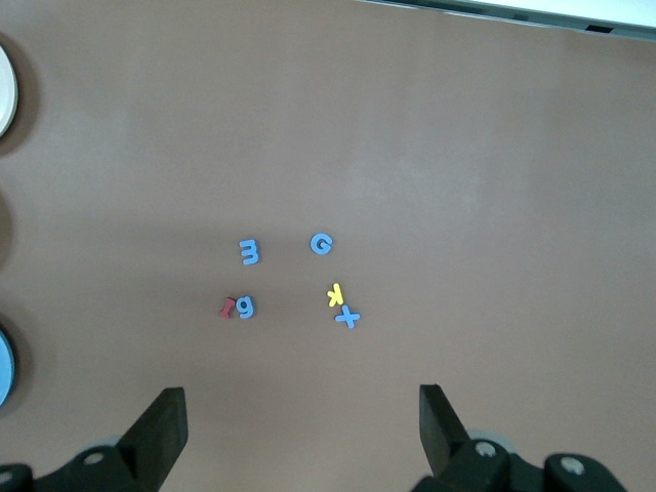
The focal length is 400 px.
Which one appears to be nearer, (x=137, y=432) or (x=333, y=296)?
(x=137, y=432)

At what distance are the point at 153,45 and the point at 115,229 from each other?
11.13 inches

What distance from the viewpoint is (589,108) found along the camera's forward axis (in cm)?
58.6

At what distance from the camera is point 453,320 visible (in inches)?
24.31

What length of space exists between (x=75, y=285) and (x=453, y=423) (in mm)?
668

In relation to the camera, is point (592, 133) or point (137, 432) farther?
point (592, 133)

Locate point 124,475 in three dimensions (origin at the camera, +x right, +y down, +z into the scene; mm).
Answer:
(-50, 56, 96)

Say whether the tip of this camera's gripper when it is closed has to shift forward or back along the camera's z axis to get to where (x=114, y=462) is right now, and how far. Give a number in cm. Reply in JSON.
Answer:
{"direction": "back", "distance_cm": 6.3}

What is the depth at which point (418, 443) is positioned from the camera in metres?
0.638

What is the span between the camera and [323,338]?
0.622 metres

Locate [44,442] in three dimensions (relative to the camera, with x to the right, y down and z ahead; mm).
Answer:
(-468, 319, 645)

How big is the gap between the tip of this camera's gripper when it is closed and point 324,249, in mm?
445

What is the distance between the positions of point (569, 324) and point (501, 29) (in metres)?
0.460

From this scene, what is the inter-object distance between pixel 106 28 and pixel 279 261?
0.434 m

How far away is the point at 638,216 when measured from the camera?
0.599 metres

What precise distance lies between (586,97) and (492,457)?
0.654 metres

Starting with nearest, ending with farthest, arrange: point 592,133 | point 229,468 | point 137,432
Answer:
point 137,432 < point 592,133 < point 229,468

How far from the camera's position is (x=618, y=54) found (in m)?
0.579

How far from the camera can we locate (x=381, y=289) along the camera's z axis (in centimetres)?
61.4

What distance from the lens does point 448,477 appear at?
0.312 feet

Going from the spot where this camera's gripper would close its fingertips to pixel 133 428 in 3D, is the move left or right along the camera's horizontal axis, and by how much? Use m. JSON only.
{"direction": "left", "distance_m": 0.048}

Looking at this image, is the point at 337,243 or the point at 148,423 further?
the point at 337,243

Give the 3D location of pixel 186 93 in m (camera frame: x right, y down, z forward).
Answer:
(-0.217, -0.231, 0.592)

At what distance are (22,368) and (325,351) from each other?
1.610 feet

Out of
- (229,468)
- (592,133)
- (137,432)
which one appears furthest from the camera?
(229,468)

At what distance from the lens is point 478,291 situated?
0.613 meters

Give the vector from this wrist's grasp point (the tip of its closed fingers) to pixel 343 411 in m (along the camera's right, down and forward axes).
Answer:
(0.033, 0.203, 0.470)
